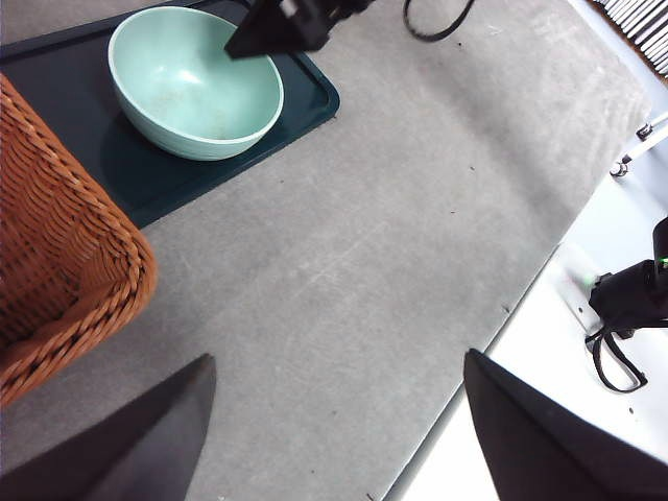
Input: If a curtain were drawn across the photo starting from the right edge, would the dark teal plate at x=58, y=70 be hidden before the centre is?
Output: no
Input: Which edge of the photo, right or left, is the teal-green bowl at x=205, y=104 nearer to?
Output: left
